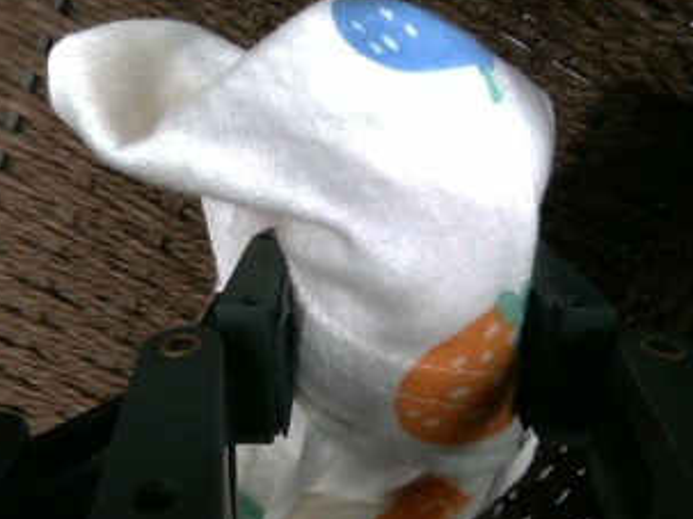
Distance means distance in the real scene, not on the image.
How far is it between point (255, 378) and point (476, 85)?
0.189ft

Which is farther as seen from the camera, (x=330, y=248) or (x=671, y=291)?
(x=671, y=291)

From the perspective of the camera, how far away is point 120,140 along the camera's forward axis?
0.250ft

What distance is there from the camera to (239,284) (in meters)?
0.08

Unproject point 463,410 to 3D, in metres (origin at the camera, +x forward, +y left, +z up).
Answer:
(0.084, -0.020, -0.026)

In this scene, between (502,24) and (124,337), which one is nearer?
(502,24)

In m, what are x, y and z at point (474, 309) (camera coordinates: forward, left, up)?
(0.081, -0.021, -0.008)

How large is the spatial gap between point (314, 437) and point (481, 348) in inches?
1.36

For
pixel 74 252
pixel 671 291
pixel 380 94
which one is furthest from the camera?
pixel 74 252

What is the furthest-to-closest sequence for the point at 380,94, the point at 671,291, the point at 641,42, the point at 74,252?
the point at 74,252
the point at 671,291
the point at 641,42
the point at 380,94

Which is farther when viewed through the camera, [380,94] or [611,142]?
[611,142]

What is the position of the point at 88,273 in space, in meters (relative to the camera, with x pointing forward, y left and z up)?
(0.159, 0.082, -0.004)

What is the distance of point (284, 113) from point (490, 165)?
0.03 m

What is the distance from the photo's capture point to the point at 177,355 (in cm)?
7.1

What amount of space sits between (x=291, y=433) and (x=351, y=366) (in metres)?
0.02

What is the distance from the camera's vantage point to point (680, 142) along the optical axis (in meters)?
0.14

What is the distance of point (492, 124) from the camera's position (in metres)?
0.08

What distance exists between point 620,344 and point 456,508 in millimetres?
43

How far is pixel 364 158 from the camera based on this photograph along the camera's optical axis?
7.8cm

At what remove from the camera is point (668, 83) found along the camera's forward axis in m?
0.12

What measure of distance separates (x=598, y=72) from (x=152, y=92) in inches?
4.75

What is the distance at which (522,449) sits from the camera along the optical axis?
98mm

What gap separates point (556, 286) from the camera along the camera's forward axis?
3.25 inches
